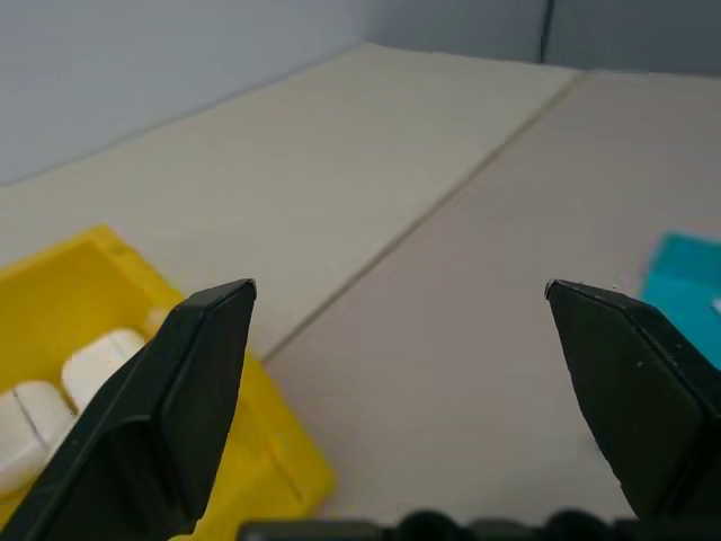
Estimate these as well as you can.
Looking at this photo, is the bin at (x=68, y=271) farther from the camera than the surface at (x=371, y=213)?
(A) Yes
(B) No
(B) No
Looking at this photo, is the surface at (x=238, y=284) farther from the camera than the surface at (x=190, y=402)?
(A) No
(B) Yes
(B) Yes
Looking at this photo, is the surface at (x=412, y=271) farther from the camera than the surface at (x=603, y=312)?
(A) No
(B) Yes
(B) Yes
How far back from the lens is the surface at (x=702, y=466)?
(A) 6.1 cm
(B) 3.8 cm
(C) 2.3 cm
(A) 6.1 cm
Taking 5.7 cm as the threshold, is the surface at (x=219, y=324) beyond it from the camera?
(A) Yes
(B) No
(A) Yes
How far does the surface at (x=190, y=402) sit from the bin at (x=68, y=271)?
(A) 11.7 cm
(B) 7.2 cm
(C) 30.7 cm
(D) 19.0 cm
(D) 19.0 cm
